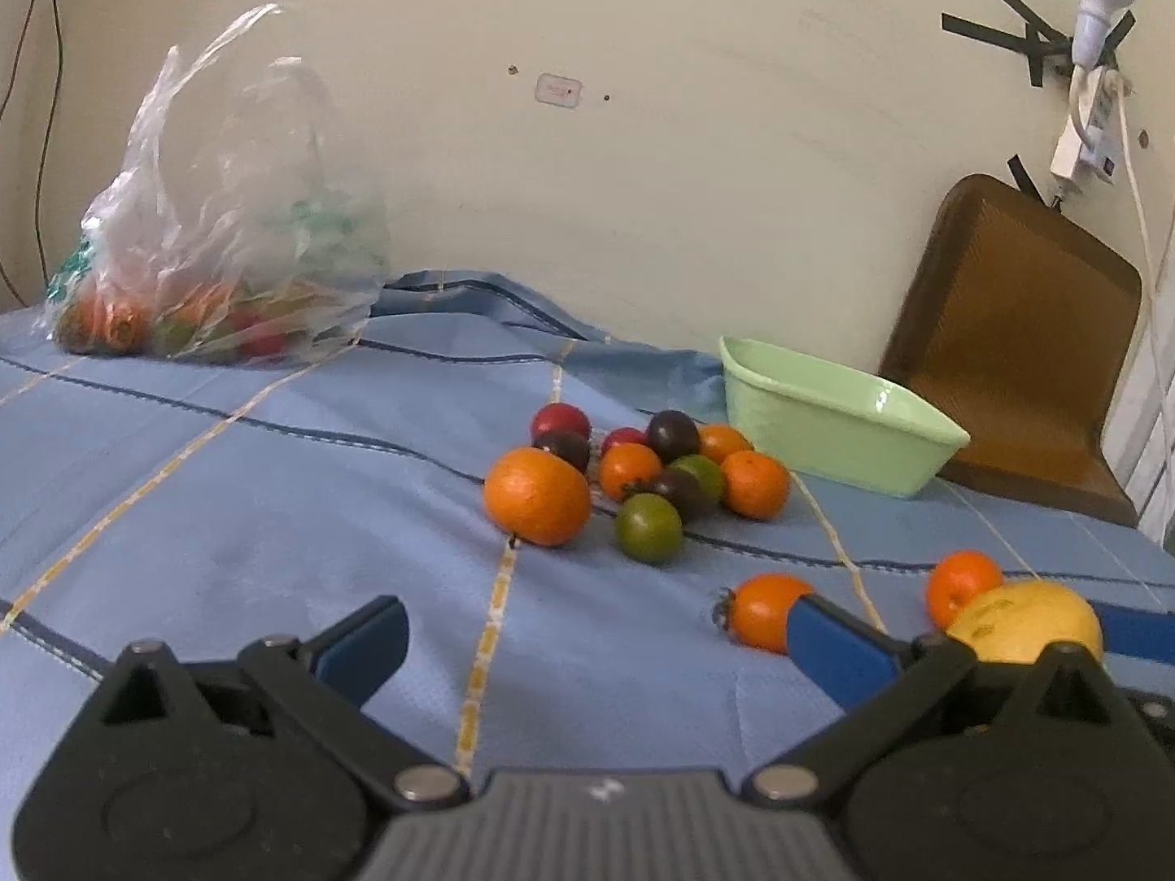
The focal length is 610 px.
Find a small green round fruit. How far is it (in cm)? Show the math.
Pixel: (647, 524)
Endpoints: (649, 493), (649, 563)
Apparent span = 563 − 493 = 70 px
Physical span ≈ 2.8 cm
Depth = focal length × physical span ÷ apparent span = 610 × 2.8 ÷ 70 = 24.4 cm
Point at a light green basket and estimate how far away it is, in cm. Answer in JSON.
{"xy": [832, 420], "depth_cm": 34.4}
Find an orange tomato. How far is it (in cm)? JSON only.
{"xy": [963, 575], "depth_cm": 22.5}
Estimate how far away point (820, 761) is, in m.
0.06
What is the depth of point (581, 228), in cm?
47.2
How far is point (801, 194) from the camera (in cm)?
46.5
